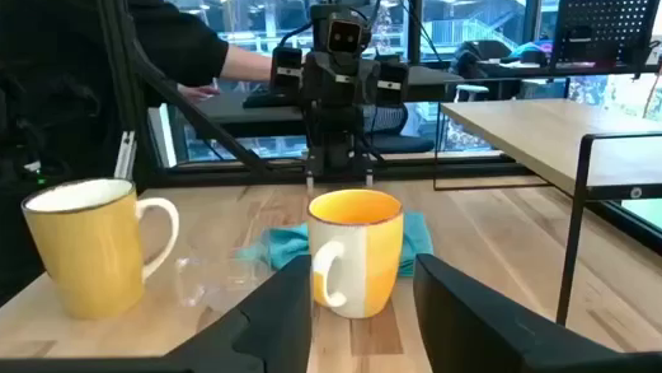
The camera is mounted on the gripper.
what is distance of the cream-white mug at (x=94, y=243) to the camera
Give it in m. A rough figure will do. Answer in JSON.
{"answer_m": 0.37}
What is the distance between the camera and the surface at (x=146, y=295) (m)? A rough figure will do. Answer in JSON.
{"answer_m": 0.43}
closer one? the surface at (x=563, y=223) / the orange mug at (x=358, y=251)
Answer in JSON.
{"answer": "orange mug at (x=358, y=251)"}
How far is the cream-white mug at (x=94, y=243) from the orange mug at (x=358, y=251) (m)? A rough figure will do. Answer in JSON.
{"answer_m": 0.24}
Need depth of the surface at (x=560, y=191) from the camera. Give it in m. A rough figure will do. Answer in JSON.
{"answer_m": 0.67}
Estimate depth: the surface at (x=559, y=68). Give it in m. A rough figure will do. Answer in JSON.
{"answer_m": 2.24}
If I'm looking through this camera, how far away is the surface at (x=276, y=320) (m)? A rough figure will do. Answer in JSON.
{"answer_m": 0.07}
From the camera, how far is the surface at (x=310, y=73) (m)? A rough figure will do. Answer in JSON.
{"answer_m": 0.60}
